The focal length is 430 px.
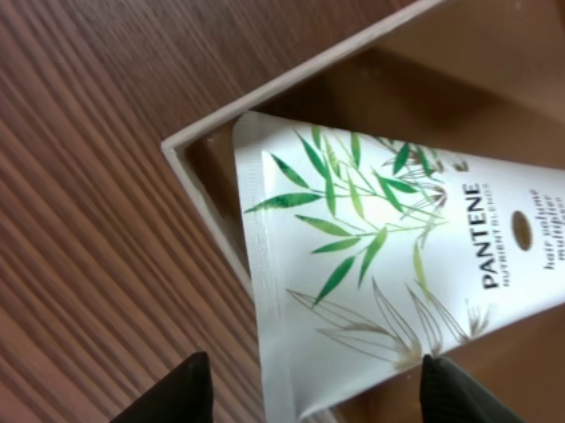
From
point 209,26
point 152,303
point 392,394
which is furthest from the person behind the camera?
point 392,394

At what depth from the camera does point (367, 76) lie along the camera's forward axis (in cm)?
19.9

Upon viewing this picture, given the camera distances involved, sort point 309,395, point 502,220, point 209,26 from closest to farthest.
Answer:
point 309,395
point 502,220
point 209,26

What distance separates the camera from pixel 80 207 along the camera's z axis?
0.200m

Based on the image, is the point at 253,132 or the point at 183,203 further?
the point at 183,203

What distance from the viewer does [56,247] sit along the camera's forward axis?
0.202 m

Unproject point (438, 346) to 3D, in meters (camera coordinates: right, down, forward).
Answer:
(0.044, 0.038, 0.118)

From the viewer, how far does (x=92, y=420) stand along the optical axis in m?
0.219

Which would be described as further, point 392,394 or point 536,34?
point 392,394

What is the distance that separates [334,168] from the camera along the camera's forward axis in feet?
0.375

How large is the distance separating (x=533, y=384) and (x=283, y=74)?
0.648ft

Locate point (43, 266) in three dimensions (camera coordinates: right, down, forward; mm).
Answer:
(-105, 24, 203)

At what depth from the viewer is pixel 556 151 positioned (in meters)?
0.216

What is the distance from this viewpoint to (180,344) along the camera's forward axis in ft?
0.708

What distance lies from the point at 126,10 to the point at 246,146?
0.115m

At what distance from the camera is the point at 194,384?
81mm

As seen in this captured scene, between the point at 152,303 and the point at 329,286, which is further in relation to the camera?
the point at 152,303

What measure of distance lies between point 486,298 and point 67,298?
0.587 feet

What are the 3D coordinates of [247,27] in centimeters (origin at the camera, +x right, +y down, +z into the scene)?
(-1.5, -8.0, 19.2)

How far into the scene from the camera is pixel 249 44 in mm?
193

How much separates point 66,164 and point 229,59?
0.273 feet

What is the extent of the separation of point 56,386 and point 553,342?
25.5 centimetres

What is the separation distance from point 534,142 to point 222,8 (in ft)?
0.548
